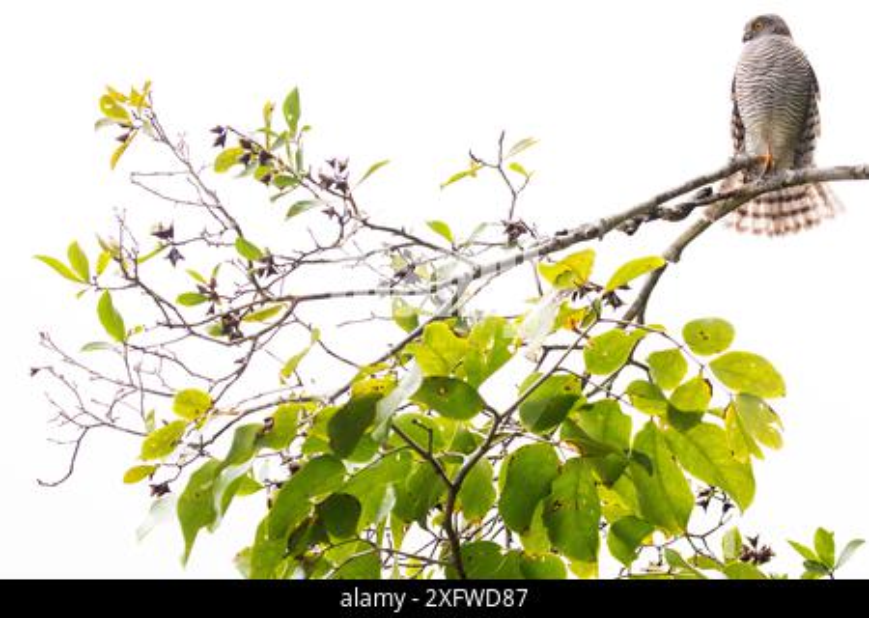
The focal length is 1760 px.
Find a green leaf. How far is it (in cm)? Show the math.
Location: (659, 481)
Opposite edges: (645, 423), (676, 532)
Size in pixels = √((676 − 645)² + (532 − 423)²) = 113 px
Actual size ≈ 13.6 cm
Distance from the camera = focal length × actual size / size in pixels = 1760 × 13.6 / 113 = 211.8 cm
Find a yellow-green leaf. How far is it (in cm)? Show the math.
Location: (748, 373)
Opposite edges: (711, 362), (783, 387)
Size in pixels = √((783 − 711)² + (387 − 362)²) = 76 px
Actual size ≈ 9.1 cm
Distance from the camera = focal length × actual size / size in pixels = 1760 × 9.1 / 76 = 210.7 cm
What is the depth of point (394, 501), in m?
2.167
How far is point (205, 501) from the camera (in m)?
2.144
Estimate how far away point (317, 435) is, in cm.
214.7
